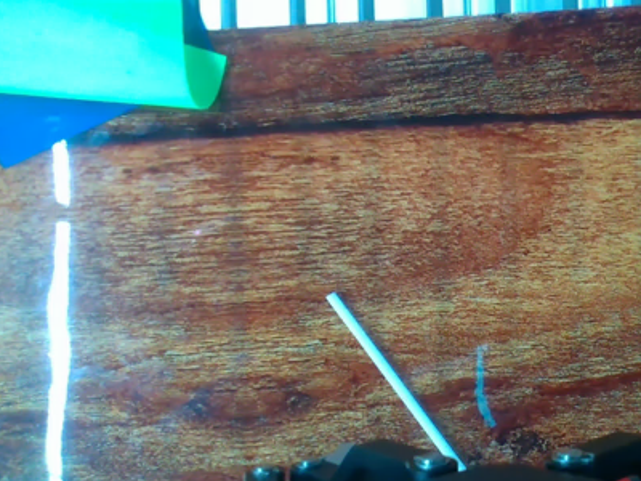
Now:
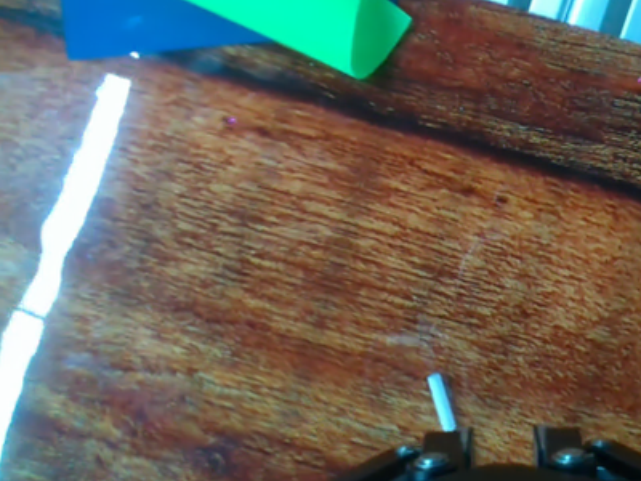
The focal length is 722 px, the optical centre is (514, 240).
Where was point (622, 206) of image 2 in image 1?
[419, 133]
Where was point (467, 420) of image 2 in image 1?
[365, 318]
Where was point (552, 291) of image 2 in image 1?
[392, 208]
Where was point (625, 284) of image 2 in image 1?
[441, 185]
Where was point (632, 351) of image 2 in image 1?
[462, 229]
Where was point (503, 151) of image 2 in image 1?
[324, 124]
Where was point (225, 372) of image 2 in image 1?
[185, 345]
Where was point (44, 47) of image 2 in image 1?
out of view
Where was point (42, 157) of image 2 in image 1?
[8, 242]
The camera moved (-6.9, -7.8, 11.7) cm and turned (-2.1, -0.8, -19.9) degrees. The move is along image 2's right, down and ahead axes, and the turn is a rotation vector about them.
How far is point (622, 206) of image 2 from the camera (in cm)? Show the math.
Match in image 1: (419, 133)
Lens distortion: small
Corrected for the turn = (419, 133) rotated by (2.1, 0.8, 19.9) degrees = (475, 82)
Disparity in x = 475 − 622 = -147 px
Pixels from centre = 475 − 514 = -39 px
Depth = (focal length × move right − pixels from centre × move ahead) / disparity = (722 × (-6.9) − (-39) × 11.7) / (-147) = (-4981.8 − (-456.3)) / (-147) = -4525.5 / (-147) = 30.8 cm
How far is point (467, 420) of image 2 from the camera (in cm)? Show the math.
Match in image 1: (365, 318)
Lens distortion: small
Corrected for the turn = (365, 318) rotated by (2.1, 0.8, 19.9) degrees = (363, 238)
Disparity in y = 238 − 420 = -182 px
Pixels from centre = 238 − 240 = -2 px
Depth = (focal length × move down − pixels from centre × move ahead) / disparity = (722 × (-7.8) − (-2) × 11.7) / (-182) = (-5631.6 − (-23.4)) / (-182) = -5608.2 / (-182) = 30.8 cm
